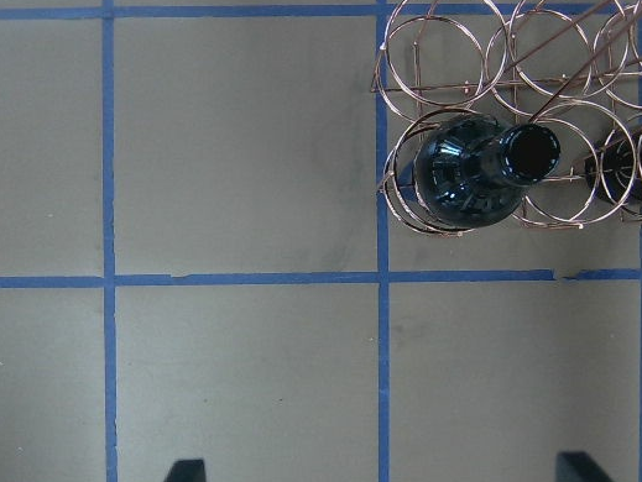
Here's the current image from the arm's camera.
Relative to the camera, pixel x=423, y=42 sits at a depth of 20.2 in.
Looking through the camera, pixel x=632, y=27 is about 20.1 in away.
Of pixel x=577, y=402 and pixel x=469, y=194, the lower depth value goes to pixel x=469, y=194.
The nearer to the camera, of pixel x=590, y=314 and pixel x=419, y=186, is pixel x=419, y=186.
Measured from the camera, pixel x=125, y=404 is 20.3 in away.
